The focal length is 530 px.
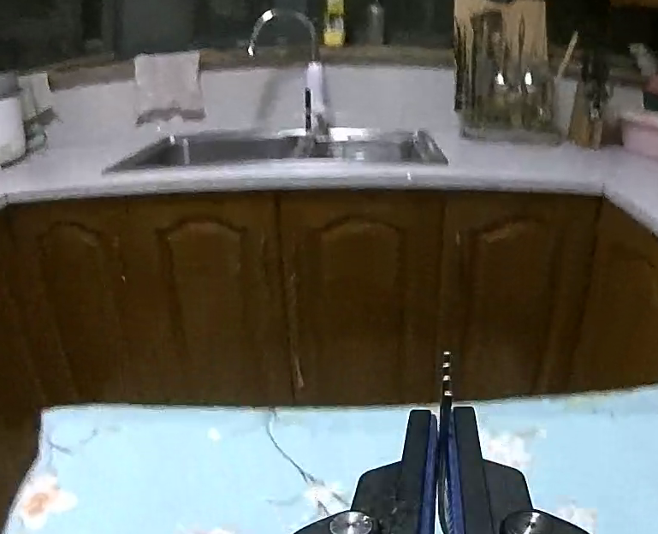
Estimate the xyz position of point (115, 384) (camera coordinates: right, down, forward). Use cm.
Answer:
(-60.0, 30.9, 134.9)

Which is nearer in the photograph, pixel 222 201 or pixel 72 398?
pixel 222 201

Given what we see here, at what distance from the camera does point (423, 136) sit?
1.441 metres

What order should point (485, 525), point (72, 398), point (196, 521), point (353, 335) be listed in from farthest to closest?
point (72, 398) > point (353, 335) > point (196, 521) > point (485, 525)

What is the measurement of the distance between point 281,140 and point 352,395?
0.728 metres

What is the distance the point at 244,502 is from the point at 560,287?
101.4 centimetres

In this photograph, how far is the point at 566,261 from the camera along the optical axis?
1139 millimetres

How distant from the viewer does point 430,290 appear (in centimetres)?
119.3

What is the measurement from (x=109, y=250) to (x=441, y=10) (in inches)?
48.28

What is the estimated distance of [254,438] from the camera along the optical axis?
0.441 metres

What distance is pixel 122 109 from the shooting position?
1608 millimetres

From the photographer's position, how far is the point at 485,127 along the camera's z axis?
1.421m

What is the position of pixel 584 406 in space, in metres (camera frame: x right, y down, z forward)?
(0.240, 0.133, 0.447)

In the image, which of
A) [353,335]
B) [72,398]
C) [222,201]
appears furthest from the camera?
[72,398]

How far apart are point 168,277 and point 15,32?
1.359 metres

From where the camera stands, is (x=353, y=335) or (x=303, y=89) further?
(x=303, y=89)

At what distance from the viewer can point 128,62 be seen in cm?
156.4

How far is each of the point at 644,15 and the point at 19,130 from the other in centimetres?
214.1

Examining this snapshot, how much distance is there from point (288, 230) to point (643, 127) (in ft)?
3.415

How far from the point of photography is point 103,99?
1.598m

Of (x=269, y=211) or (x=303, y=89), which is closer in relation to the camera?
(x=269, y=211)

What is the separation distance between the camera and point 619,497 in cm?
34.2

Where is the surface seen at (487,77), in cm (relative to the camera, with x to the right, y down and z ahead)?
(41.2, -52.1, 132.7)
